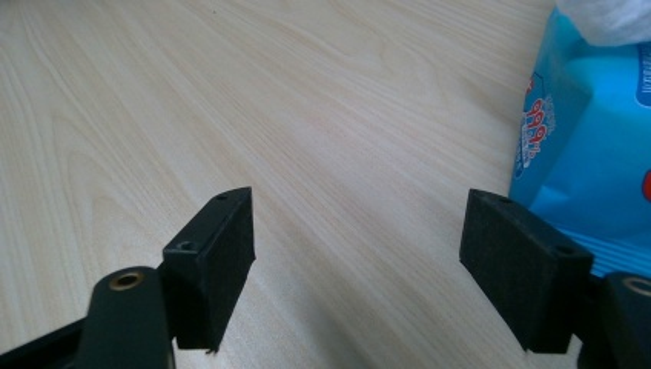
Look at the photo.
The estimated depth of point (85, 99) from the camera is 21 centimeters.
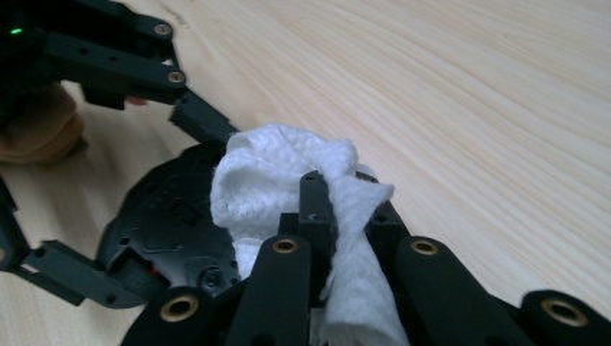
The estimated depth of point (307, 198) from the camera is 8 centimeters.
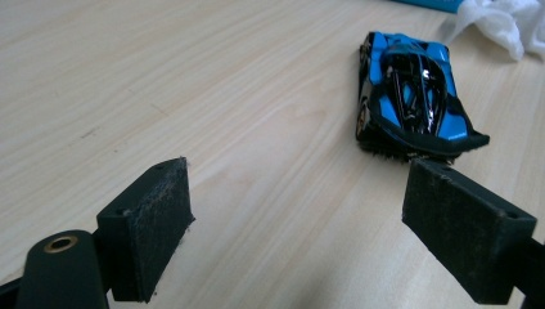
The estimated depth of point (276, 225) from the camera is 15 centimeters.
